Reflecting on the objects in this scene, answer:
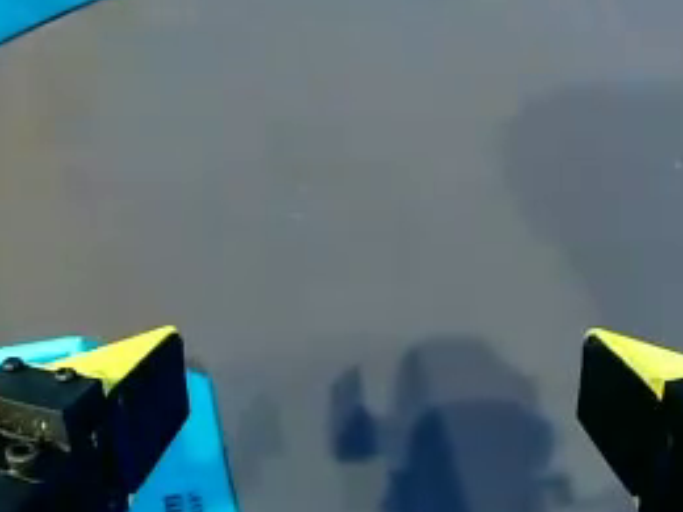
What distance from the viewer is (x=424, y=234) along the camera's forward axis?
1.227 feet

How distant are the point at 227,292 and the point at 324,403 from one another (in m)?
0.10

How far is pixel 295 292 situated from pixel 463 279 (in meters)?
0.11

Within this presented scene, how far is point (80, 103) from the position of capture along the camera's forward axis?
47.5 centimetres

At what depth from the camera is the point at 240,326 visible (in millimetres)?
381

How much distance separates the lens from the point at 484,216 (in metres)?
0.37

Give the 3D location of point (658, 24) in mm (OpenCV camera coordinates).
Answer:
(267, -183, 382)

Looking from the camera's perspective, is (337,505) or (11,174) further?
(11,174)

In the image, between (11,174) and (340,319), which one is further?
(11,174)

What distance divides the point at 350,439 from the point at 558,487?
133 mm

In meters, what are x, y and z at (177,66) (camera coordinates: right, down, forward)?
(-0.151, -0.164, 0.464)

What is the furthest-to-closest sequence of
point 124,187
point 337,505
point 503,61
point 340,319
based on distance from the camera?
point 124,187 → point 503,61 → point 340,319 → point 337,505

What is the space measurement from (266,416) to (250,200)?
0.16 m

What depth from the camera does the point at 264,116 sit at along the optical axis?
42.9cm

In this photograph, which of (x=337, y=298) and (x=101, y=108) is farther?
(x=101, y=108)

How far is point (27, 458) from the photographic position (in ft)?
0.22

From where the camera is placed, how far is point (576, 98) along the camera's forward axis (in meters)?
0.38

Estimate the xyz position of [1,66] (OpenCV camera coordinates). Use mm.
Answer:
(-395, -190, 522)

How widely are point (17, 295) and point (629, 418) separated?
0.47m

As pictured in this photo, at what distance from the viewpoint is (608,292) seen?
13.24 inches

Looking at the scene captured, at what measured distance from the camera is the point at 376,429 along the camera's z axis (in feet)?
1.13

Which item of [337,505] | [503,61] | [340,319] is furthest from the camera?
[503,61]

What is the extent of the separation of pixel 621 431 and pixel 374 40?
0.40m
